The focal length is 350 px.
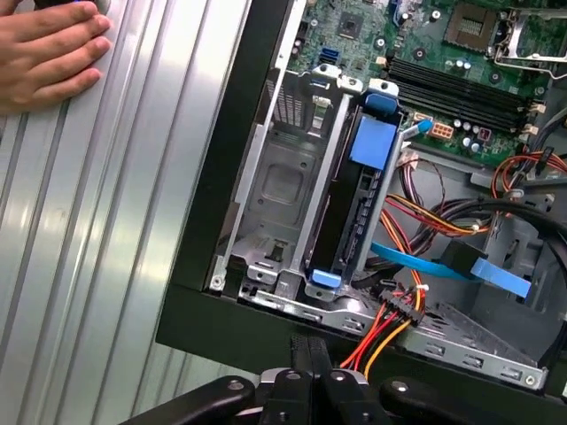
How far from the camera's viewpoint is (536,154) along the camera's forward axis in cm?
31.0

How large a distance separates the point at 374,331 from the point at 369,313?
0.014 meters

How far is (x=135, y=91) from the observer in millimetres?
367

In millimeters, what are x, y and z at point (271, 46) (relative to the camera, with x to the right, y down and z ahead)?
(-6, -91, 185)

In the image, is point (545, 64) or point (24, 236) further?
point (24, 236)

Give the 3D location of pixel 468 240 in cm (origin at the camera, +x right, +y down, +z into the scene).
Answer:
(18.9, 2.4, 35.6)

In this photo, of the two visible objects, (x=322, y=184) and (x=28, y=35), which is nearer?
(x=322, y=184)

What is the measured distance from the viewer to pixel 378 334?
0.614ft

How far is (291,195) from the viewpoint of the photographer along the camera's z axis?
359 mm

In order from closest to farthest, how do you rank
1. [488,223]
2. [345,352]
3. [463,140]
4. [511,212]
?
[345,352] → [511,212] → [488,223] → [463,140]

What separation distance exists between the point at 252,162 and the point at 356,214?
68 mm

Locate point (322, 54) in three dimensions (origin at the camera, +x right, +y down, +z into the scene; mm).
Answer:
(37, -155, 332)

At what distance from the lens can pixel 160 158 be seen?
0.369 metres

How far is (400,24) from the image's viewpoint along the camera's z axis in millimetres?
332

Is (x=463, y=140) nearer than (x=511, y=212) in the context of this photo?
No

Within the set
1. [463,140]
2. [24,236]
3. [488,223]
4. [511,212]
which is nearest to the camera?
[511,212]

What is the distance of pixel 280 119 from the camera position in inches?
13.18

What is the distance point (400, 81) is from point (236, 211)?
231mm

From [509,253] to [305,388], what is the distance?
11.00 inches

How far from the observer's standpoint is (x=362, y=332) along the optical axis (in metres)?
0.194

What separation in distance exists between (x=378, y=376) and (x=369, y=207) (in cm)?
9.6

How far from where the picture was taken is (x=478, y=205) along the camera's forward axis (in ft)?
0.989

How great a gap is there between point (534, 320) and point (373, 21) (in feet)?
0.973
